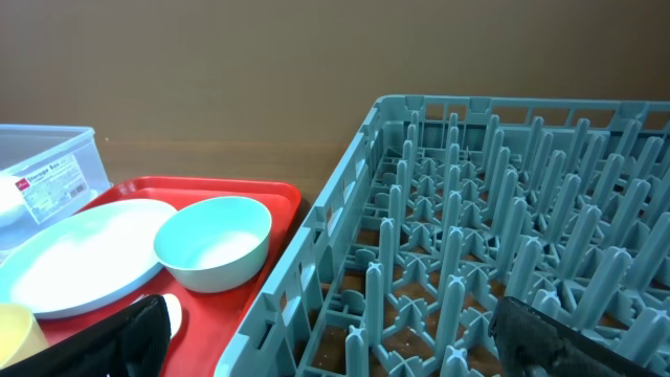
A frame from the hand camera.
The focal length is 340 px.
How far into the scene is the point at <198, 190>, counting from the camera?
Answer: 508mm
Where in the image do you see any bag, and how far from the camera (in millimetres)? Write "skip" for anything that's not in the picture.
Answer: skip
Give the pixel coordinates of an empty bowl. Write "skip" for anything that's not in the picture.
Answer: <215, 243>
what is distance of the point at <190, 305> to the camera
Answer: 323mm
